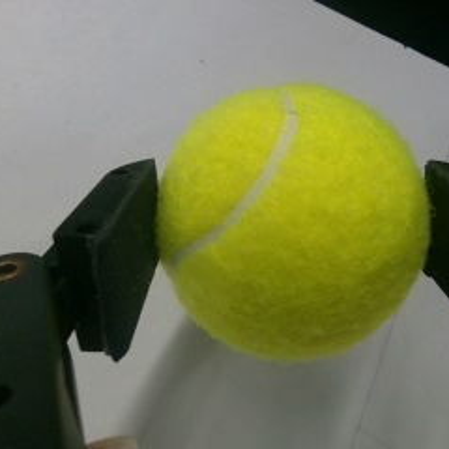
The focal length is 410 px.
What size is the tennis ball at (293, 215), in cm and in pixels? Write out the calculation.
Real size ~ 6.4 cm
Edges: (293, 85), (293, 360)
Size in the image = 360 - 85 = 275 px
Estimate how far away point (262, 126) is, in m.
0.089
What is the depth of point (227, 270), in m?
0.088
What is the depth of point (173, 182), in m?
0.098
